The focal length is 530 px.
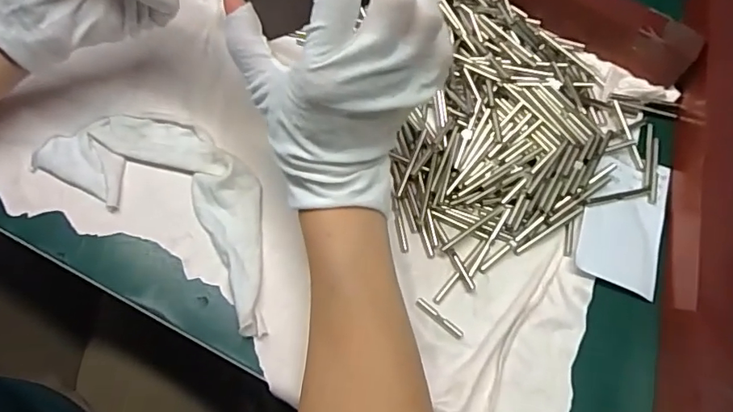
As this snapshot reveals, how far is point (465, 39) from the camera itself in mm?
405

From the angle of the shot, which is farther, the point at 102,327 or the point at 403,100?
the point at 102,327

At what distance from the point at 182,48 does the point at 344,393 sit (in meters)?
0.277

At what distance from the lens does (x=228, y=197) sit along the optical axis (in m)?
0.347

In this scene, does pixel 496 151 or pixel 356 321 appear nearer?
pixel 356 321

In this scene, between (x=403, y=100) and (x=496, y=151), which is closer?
(x=403, y=100)

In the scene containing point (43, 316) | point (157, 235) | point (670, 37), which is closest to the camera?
point (157, 235)

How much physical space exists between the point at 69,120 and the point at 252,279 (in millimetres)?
174

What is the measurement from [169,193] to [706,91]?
401 millimetres

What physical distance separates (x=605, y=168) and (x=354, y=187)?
0.193 metres

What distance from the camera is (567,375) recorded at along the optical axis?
320mm

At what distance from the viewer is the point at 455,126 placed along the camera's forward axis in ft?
1.225

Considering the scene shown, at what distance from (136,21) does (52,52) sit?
0.052 metres

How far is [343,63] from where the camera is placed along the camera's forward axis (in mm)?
237

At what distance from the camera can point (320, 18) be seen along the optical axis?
0.757 feet

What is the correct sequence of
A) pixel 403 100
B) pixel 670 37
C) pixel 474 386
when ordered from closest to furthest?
pixel 403 100 < pixel 474 386 < pixel 670 37

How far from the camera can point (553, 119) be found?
0.373 metres

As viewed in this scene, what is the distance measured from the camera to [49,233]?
33.6 cm

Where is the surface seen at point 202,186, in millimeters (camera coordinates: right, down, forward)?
(-108, -13, 347)

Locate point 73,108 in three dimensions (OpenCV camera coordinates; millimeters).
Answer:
(-207, -69, 371)

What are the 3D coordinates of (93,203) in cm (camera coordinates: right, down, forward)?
(-17.8, -0.2, 34.4)

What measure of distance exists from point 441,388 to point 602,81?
26.4cm

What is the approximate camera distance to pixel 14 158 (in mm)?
349
